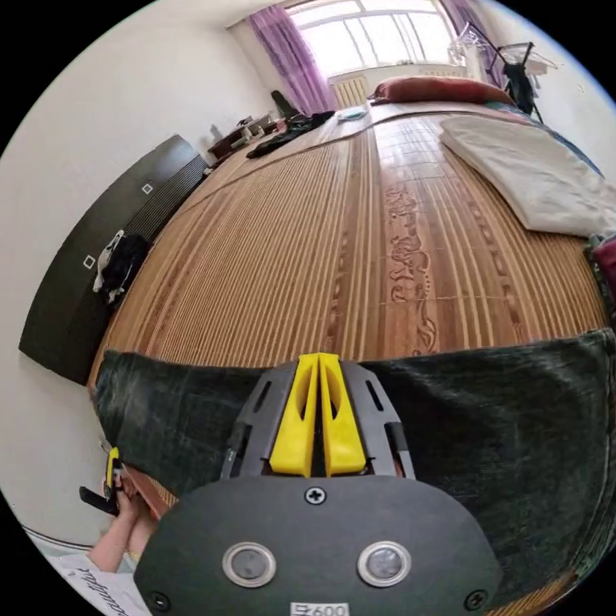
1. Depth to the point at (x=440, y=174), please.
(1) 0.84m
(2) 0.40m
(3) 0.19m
2
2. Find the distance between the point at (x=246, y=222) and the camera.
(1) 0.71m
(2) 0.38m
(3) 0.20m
1
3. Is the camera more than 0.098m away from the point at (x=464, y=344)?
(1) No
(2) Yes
2
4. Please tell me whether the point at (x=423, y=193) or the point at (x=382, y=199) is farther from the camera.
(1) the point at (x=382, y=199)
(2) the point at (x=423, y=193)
1
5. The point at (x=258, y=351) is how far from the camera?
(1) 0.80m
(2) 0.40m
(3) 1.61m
2
